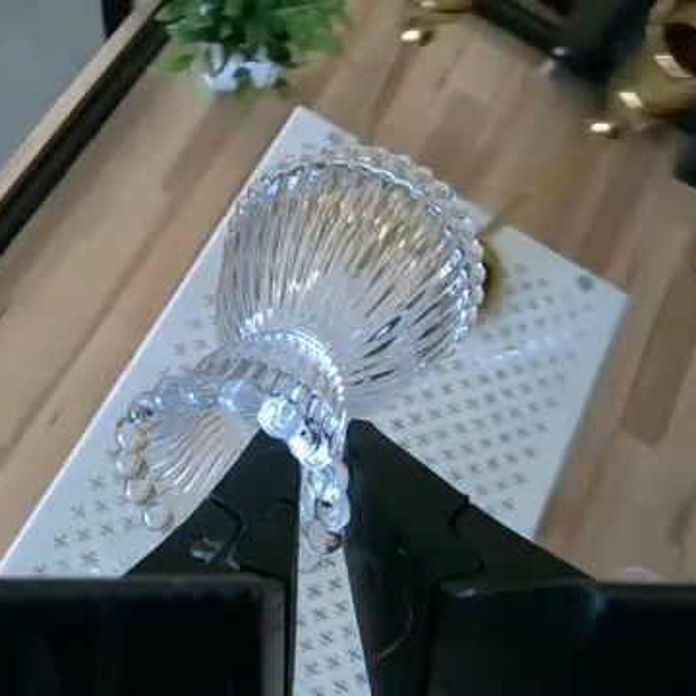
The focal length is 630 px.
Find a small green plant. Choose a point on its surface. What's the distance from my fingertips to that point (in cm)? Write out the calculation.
Where the fingertips would meet: pixel (317, 463), depth ≈ 11.0 cm
Small green plant: pixel (209, 31), depth ≈ 45.1 cm
Ahead = object depth - fingertip depth = 45.1 - 11.0 = 34.1 cm
Right of the fingertips ≈ -4.6 cm
Down from the fingertips ≈ -25.2 cm
Straight-line distance = √(ahead² + right² + down²) = √(34.1² + (-4.6)² + (-25.2)²) = 42.6 cm
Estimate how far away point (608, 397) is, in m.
0.525
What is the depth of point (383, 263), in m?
0.145
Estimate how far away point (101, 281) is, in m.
0.493
